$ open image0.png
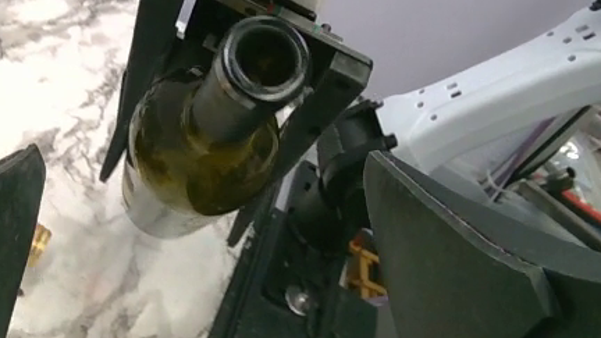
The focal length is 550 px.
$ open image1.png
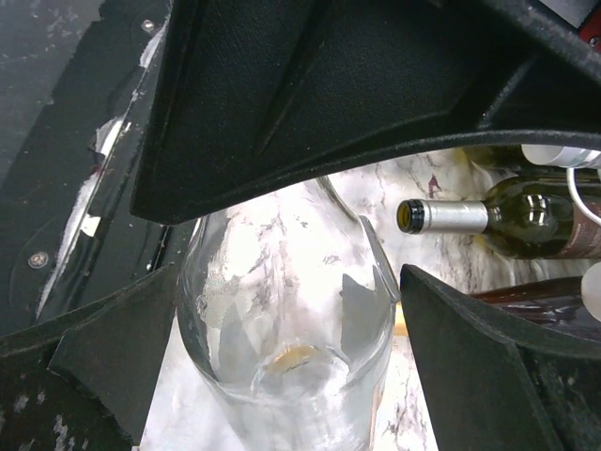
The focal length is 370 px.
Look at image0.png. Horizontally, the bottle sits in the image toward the left.
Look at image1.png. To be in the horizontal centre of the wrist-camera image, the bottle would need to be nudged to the left.
